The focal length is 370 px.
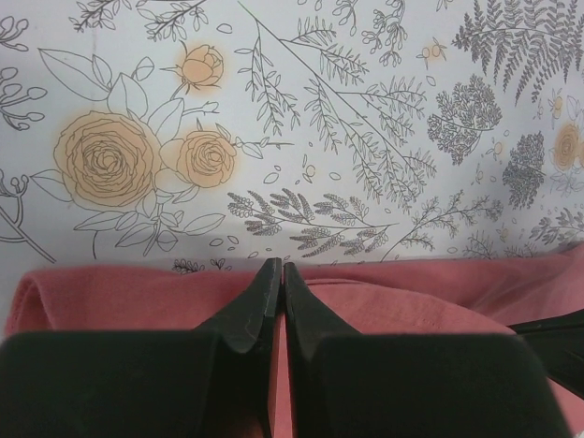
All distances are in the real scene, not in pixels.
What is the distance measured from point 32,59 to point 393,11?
17.6cm

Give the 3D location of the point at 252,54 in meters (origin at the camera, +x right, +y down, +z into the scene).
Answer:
(-0.018, -0.075, 0.169)

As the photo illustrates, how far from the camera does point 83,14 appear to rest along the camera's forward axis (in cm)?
13.4

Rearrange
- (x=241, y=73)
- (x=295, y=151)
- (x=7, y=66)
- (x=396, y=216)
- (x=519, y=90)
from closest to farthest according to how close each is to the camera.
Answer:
(x=7, y=66), (x=241, y=73), (x=295, y=151), (x=396, y=216), (x=519, y=90)

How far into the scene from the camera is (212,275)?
0.557 ft

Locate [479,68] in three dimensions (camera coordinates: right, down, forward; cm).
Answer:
(12.5, -10.0, 24.6)

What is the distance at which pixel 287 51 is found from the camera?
0.177m

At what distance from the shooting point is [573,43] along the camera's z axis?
294 mm

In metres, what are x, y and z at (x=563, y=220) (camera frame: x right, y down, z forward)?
(0.253, 0.001, 0.343)

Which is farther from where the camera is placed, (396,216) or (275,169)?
(396,216)

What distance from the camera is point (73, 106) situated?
5.44 inches

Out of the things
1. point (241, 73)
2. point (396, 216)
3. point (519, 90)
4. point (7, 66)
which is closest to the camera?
point (7, 66)

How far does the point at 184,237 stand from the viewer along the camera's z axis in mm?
170

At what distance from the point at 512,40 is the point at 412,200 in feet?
0.446

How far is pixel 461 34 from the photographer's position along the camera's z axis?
23.2cm

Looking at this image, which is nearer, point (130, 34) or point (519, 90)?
point (130, 34)

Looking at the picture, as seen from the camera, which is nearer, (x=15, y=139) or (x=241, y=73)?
(x=15, y=139)

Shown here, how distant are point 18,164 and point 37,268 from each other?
1.62 inches

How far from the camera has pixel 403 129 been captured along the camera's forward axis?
22.3 cm

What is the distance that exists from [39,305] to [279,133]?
0.418 ft

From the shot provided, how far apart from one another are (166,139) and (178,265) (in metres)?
0.057

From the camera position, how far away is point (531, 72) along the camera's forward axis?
0.275 m

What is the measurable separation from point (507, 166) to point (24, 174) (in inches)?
12.03
